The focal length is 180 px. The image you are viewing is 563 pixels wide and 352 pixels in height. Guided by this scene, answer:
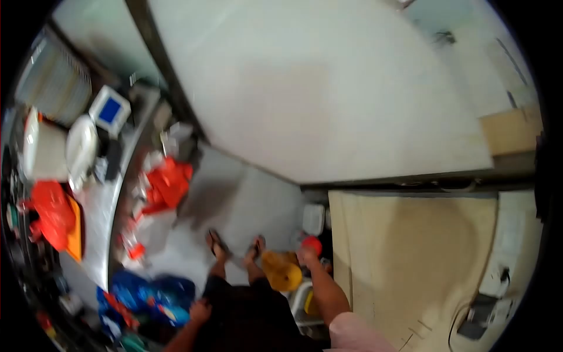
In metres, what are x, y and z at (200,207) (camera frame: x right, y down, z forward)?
(-0.540, 0.221, 1.242)

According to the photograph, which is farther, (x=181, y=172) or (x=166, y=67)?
(x=181, y=172)

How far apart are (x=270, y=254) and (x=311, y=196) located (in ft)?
1.835

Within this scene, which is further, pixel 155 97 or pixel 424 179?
pixel 155 97

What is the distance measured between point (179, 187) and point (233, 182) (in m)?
0.560

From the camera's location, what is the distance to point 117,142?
1.362 feet

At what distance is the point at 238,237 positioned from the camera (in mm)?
1250

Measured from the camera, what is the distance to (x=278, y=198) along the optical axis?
4.556ft

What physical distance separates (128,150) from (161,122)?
189 mm

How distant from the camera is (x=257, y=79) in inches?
33.69

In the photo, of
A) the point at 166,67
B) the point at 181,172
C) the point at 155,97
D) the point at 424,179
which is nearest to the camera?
the point at 166,67

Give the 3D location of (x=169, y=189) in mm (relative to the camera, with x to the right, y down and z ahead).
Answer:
(-443, 50, 673)

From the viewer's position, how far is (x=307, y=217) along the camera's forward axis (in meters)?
1.171

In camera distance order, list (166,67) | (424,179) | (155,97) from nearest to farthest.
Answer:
(166,67) < (424,179) < (155,97)

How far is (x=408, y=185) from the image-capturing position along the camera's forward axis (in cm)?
42.5

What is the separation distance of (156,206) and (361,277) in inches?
32.55

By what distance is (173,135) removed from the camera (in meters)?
0.650

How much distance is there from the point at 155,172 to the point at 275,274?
0.990 metres

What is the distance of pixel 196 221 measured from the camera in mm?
1235

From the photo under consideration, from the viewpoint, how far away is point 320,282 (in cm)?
49.5

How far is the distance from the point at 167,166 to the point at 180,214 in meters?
0.686

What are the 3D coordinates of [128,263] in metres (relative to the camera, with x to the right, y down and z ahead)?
(-0.640, 0.377, 0.529)
